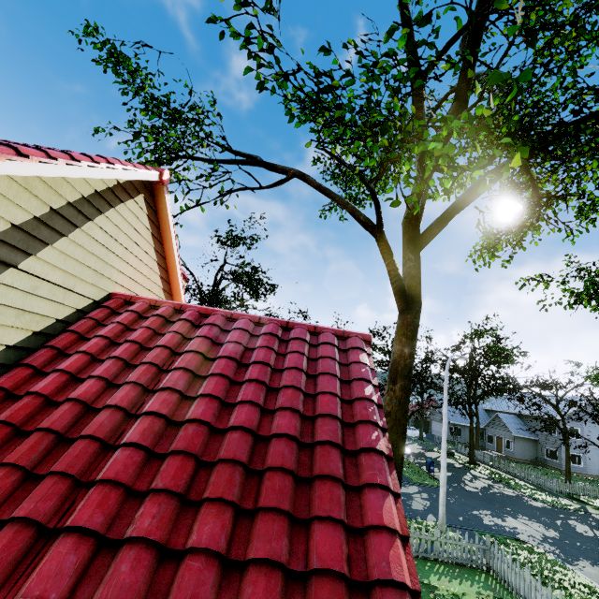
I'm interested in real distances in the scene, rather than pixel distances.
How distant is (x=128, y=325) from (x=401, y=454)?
961 cm

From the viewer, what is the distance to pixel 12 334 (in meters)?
4.11

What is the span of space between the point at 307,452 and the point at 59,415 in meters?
2.98

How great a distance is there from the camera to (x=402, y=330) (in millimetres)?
11797

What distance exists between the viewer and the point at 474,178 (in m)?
5.89

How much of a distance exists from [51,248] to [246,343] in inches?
129

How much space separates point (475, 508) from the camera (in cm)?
1858

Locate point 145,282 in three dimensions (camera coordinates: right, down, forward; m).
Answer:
(-3.75, -0.42, 7.29)

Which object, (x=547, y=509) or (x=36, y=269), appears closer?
(x=36, y=269)

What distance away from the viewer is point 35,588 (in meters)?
2.27

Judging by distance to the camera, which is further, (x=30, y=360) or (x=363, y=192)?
(x=363, y=192)

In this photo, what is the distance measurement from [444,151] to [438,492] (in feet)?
76.7

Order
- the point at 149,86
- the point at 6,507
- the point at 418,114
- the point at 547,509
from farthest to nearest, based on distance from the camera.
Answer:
1. the point at 547,509
2. the point at 149,86
3. the point at 418,114
4. the point at 6,507

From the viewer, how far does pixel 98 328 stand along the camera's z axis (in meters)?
5.15

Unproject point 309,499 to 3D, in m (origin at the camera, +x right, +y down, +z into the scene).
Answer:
(0.10, 2.13, 3.19)

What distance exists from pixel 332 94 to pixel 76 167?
553 centimetres

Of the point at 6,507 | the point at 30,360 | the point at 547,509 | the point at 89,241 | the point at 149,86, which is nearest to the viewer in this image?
the point at 6,507

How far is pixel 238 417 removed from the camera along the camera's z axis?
386cm

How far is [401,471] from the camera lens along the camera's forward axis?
10.2 m

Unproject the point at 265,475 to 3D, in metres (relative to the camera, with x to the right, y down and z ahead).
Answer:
(-0.38, 1.95, 3.31)

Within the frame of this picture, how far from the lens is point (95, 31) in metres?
12.8

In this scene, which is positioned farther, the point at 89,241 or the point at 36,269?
the point at 89,241

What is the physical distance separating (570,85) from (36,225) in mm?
12032
